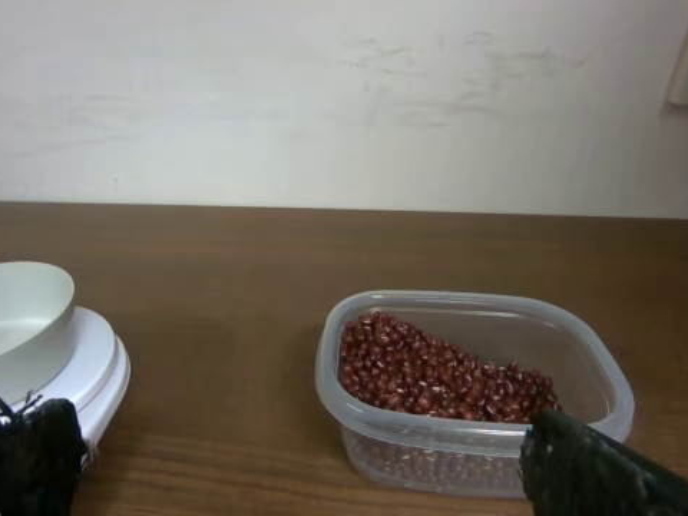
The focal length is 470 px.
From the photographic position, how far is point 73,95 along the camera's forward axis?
1.886 ft

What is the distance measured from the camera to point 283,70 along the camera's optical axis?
0.553m

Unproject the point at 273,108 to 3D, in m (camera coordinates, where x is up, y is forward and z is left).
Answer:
(0.187, 0.574, 0.089)

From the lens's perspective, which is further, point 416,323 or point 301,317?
point 301,317

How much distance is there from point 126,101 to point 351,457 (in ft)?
1.718

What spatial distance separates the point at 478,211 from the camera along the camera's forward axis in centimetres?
62.7

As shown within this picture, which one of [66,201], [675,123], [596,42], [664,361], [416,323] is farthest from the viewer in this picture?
[66,201]

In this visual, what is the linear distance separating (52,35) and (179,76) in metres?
0.164

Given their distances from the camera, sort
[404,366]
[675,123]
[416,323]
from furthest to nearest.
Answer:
[675,123]
[416,323]
[404,366]

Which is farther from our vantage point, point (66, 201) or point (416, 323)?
point (66, 201)

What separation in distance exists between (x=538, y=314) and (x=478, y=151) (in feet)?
1.087

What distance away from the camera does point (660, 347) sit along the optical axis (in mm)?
393

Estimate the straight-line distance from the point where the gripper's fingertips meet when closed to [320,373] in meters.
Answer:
0.159

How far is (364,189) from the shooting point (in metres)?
0.621

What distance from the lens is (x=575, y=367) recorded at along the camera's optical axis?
293 mm

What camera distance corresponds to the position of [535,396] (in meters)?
0.290

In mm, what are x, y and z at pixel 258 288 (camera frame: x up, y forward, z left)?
(-30, 456, 85)

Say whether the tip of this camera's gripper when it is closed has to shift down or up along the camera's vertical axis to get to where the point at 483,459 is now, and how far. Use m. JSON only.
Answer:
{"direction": "down", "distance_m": 0.069}

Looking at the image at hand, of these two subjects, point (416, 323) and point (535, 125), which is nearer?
point (416, 323)

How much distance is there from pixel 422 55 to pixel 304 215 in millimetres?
238

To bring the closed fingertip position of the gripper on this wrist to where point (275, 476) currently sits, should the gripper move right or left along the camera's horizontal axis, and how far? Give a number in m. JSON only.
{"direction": "left", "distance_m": 0.034}

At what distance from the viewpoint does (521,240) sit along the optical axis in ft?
1.844

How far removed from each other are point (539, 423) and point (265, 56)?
1.780 feet

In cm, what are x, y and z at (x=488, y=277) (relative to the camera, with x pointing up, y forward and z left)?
(-2.0, 48.5, -14.5)

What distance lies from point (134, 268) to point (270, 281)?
0.152 metres

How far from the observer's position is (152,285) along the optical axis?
17.99 inches

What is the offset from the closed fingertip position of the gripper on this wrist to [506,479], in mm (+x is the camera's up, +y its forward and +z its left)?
(-84, 161, -94)
